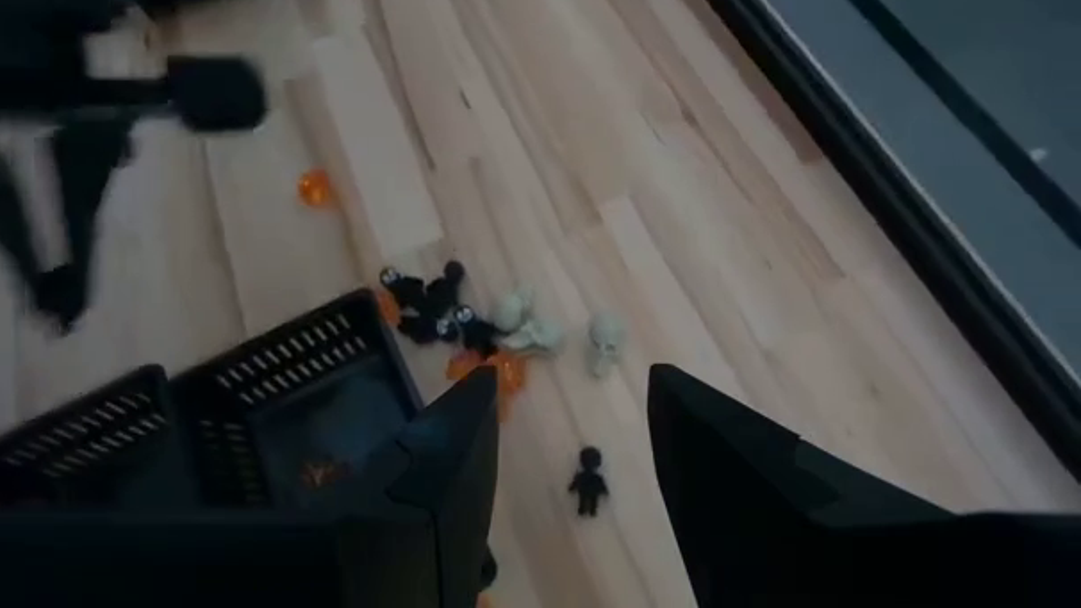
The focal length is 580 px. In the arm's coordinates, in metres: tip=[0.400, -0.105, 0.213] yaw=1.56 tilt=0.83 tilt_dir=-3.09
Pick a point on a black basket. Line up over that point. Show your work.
Black basket: at (91, 457)
Where the gripper would land: (559, 514)
Gap right in the image ≈ -0.253 m
Gap up in the image ≈ 0.026 m
Image right, in the arm's axes = (cos(yaw), sin(yaw)) = (cos(1.56), sin(1.56)) = (0.011, 1.000)
Image up, in the arm's axes = (-sin(yaw), cos(yaw)) = (-1.000, 0.011)
Move = gap right × image right + gap up × image up = -0.253 × (0.011, 1.000) + 0.026 × (-1.000, 0.011) = (-0.029, -0.253) m
Target = tip + move = (0.400, -0.105) + (-0.029, -0.253) = (0.371, -0.358) m
Length of the move = √((-0.029)² + (-0.253)²) = 0.255 m
Lined up before the move (within 0.02 m)? 0.255 ≥ 0.02, so no
